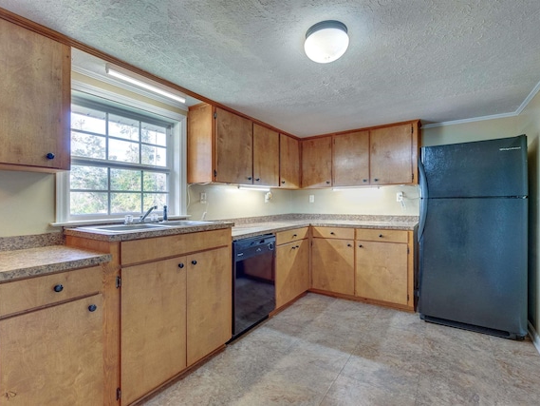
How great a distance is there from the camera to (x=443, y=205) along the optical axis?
2699 millimetres

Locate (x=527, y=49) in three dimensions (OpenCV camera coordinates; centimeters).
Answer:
(163, -97, 173)

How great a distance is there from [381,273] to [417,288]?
49 cm

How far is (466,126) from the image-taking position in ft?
10.5

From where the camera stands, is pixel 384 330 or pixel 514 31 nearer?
pixel 514 31

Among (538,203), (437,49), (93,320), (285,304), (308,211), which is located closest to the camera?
(93,320)

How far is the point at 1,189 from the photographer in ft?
5.27

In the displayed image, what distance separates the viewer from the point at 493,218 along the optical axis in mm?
2485

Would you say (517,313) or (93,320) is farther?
(517,313)

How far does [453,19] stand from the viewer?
4.71 feet

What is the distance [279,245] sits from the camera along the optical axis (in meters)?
2.96

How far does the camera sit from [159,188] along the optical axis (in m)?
2.63

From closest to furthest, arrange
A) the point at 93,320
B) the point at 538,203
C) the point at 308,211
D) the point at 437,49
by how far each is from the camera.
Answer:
the point at 93,320
the point at 437,49
the point at 538,203
the point at 308,211

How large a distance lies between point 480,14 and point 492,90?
1.28 meters

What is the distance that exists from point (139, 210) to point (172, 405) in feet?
4.98

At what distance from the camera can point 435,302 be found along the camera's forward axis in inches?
107

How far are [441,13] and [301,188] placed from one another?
2785mm

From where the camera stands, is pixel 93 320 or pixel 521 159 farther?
pixel 521 159

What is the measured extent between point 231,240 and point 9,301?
1417mm

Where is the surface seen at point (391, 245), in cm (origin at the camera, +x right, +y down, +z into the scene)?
(137, 48, 307)

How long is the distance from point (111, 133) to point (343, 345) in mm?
2630

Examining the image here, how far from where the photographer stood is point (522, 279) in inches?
93.2

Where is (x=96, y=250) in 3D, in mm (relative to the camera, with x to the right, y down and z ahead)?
(-1018, 277, 1591)
